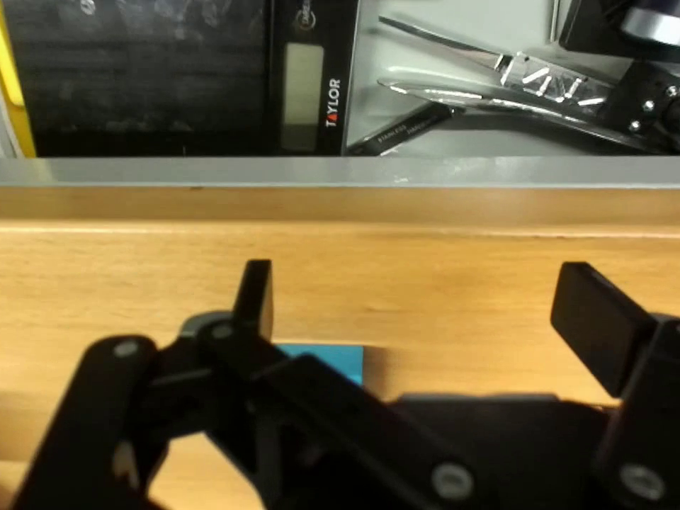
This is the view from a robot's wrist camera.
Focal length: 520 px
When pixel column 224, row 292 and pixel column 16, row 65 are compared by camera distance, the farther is pixel column 16, row 65.
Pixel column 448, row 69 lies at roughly 33.0 cm from the camera.
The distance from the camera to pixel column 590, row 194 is 23.8 cm.
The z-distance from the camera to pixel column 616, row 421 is 8.0 cm.
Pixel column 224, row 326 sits 11.5 cm from the camera.
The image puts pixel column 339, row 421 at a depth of 8.1 cm.
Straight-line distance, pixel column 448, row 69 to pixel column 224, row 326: 26.9 cm.
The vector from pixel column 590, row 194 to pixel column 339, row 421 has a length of 20.0 cm.
